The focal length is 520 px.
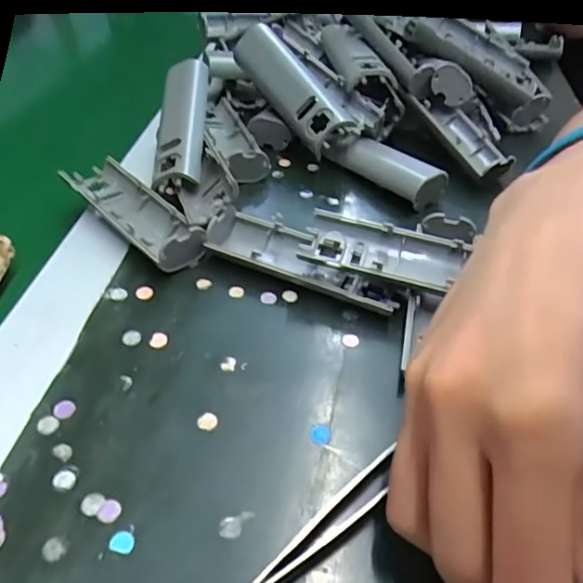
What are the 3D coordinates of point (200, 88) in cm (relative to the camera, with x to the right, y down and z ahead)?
(-5.9, -13.3, 33.8)

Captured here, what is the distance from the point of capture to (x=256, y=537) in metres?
0.18

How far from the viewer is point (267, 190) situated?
333mm

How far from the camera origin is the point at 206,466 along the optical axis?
200 mm

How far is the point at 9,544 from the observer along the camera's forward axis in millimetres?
177

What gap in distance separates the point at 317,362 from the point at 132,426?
0.08m

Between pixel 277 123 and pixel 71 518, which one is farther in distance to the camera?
pixel 277 123

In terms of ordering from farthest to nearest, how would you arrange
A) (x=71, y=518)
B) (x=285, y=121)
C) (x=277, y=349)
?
(x=285, y=121) > (x=277, y=349) > (x=71, y=518)

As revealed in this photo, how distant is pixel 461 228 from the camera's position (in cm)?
29.0

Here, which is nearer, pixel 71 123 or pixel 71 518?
pixel 71 518

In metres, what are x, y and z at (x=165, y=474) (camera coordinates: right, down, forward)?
(-0.048, 0.070, 0.196)

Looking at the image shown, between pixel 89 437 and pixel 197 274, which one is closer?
pixel 89 437

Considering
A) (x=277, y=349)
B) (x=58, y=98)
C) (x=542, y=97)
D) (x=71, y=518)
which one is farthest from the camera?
(x=58, y=98)

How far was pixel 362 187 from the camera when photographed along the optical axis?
333 millimetres

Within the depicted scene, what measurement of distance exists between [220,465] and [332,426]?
48mm

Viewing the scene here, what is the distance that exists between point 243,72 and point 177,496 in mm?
290

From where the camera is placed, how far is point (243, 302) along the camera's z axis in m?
0.26

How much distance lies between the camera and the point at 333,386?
0.745 ft

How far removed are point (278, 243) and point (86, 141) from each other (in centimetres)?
57.6

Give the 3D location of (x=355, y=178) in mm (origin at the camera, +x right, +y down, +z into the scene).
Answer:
(41, -74, 336)

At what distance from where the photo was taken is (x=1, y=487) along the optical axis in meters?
0.19

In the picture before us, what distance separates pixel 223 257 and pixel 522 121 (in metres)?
0.27

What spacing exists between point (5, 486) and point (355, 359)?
0.491 ft
